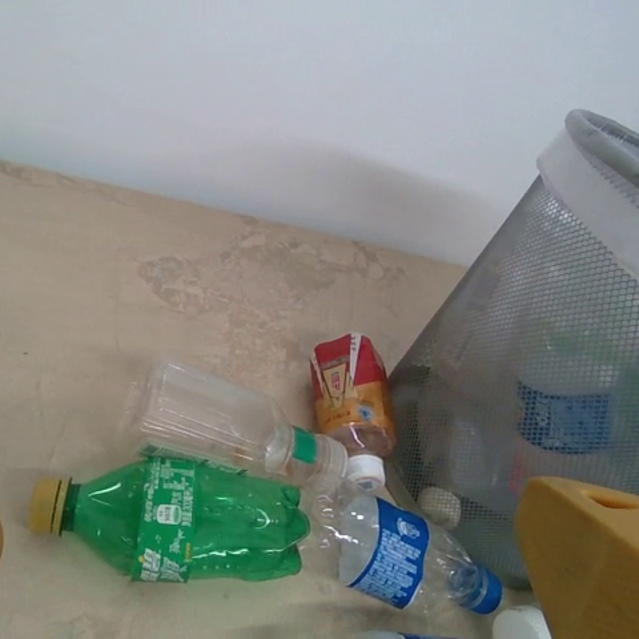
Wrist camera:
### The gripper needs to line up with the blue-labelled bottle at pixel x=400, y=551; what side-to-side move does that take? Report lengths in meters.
Approximately 0.095 metres to the right.

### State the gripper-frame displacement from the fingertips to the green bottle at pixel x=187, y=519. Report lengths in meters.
To get to the green bottle at pixel x=187, y=519: 0.037 metres to the left, 0.161 metres down and 0.144 metres forward.

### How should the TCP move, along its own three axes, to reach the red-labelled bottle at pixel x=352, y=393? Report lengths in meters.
In the gripper's own frame, the offset from the fingertips to the red-labelled bottle at pixel x=352, y=393 is 0.078 metres to the right, 0.161 metres down and 0.271 metres forward.

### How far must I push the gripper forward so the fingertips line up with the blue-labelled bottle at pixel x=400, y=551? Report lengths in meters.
0.163 metres more.

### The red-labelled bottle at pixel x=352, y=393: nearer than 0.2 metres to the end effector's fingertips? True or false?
False

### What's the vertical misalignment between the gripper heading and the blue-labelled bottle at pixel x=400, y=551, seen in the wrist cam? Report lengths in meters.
That's 0.210 metres down, gripper frame.

